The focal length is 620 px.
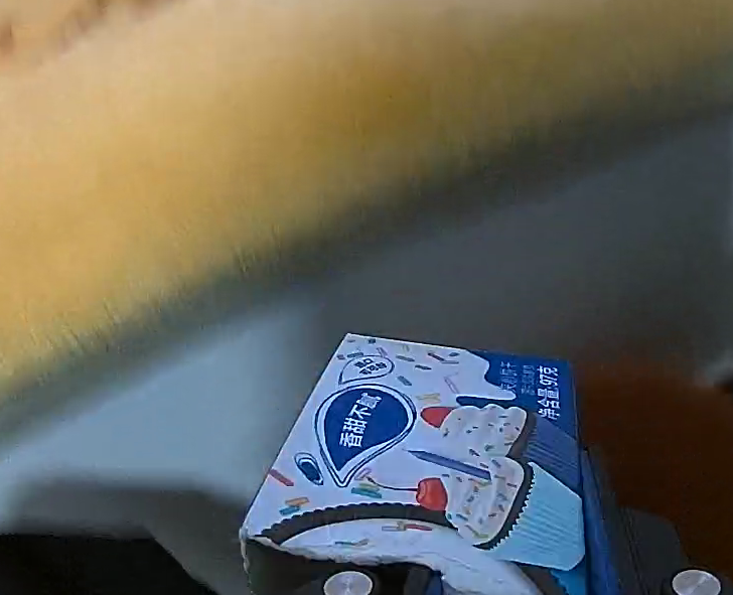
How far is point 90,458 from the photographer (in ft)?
0.936

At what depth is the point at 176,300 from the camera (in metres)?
0.194

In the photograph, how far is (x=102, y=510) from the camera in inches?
12.58

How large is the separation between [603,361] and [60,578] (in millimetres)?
354

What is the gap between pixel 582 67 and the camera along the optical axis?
0.190 m

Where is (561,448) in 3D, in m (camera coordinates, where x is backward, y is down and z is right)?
(-0.107, 0.028, 0.035)

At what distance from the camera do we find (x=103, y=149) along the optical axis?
0.184 meters

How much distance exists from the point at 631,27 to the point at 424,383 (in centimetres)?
15.1

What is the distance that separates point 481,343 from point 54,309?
225 mm

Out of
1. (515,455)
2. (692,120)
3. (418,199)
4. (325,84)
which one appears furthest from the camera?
(692,120)

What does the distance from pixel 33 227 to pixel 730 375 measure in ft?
1.821

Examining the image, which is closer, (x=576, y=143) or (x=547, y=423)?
(x=547, y=423)

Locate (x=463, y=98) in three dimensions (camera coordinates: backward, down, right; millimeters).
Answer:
(-185, -62, 28)

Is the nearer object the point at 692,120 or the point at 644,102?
the point at 644,102

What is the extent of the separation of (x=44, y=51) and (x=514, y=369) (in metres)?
0.301

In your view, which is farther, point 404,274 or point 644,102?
point 404,274

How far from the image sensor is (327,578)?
7.9 cm

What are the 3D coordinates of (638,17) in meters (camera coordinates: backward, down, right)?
(-0.187, -0.101, 0.090)

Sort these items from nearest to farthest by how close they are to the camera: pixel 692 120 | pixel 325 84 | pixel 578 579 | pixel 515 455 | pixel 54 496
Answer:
pixel 578 579 → pixel 515 455 → pixel 325 84 → pixel 692 120 → pixel 54 496

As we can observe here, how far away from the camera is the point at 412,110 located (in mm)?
184

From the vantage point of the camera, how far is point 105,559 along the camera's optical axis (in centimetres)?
22.0

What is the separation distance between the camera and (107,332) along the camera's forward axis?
0.190m
